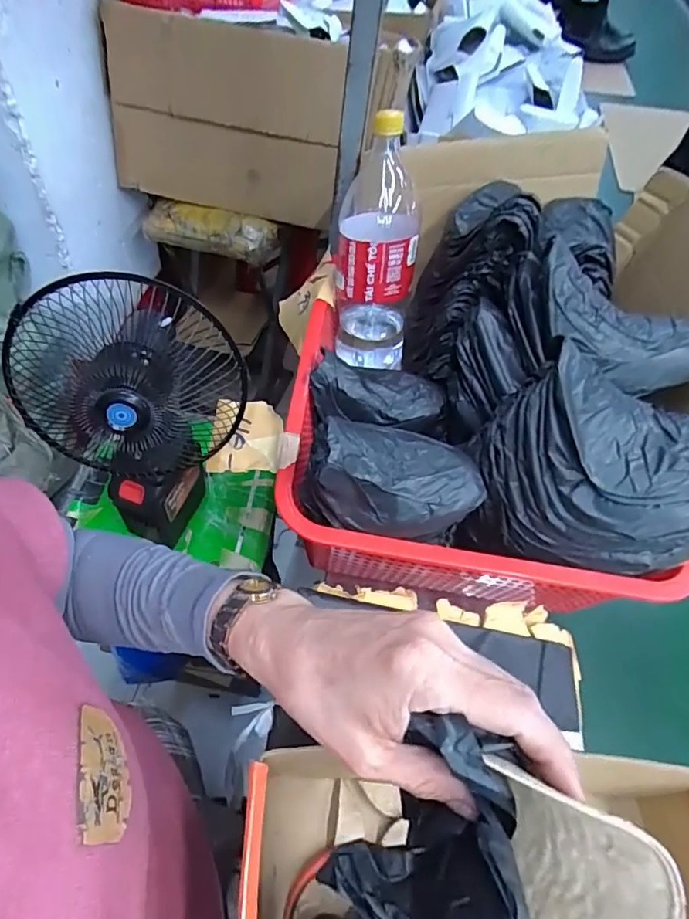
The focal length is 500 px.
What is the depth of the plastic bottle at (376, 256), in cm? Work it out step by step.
Edges: (393, 109), (365, 368)
Physical size ≈ 32.5 cm
Size in the image = √((393 - 365)² + (368 - 109)²) = 261 px
Depth = focal length × physical size / size in the image = 500 × 32.5 / 261 = 62.3 cm
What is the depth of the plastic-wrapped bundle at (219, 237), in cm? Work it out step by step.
Edges: (144, 217), (278, 248)
Physical size ≈ 31.8 cm
Size in the image = √((278 - 144)² + (248 - 217)²) = 138 px
Depth = focal length × physical size / size in the image = 500 × 31.8 / 138 = 115.2 cm
